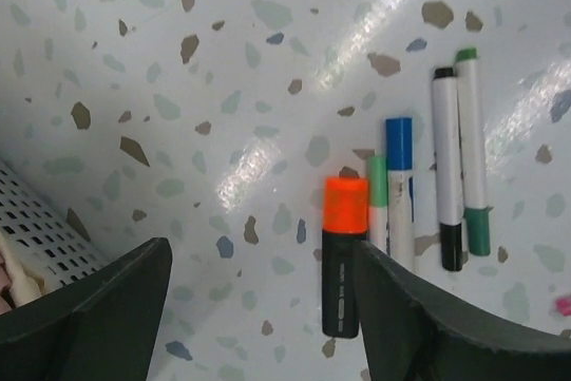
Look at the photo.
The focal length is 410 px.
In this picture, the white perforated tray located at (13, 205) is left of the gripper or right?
left

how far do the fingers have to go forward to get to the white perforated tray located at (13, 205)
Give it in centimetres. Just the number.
8

